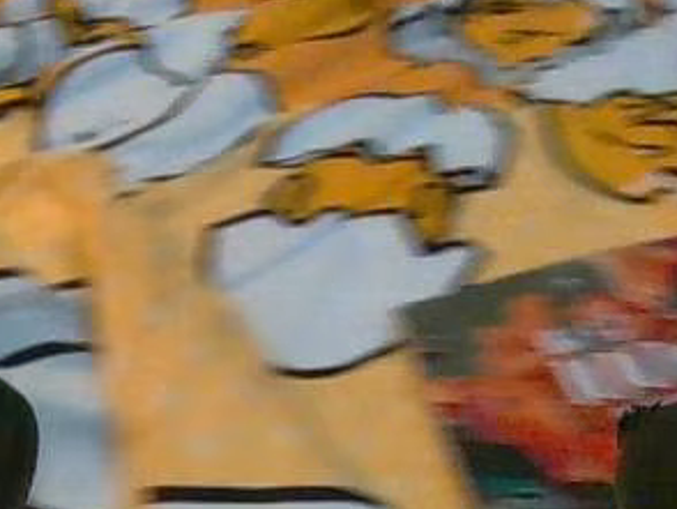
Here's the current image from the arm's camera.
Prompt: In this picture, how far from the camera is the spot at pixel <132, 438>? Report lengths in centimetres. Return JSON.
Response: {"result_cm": 32.5}

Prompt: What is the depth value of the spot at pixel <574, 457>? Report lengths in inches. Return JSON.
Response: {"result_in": 13.7}

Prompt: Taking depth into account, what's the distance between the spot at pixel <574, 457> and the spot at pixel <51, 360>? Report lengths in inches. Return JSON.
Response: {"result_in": 7.8}

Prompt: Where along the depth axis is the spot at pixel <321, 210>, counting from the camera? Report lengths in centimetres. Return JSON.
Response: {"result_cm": 49.1}

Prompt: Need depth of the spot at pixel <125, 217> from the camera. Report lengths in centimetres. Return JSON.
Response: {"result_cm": 42.3}

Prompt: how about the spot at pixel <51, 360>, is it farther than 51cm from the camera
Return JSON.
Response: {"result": false}

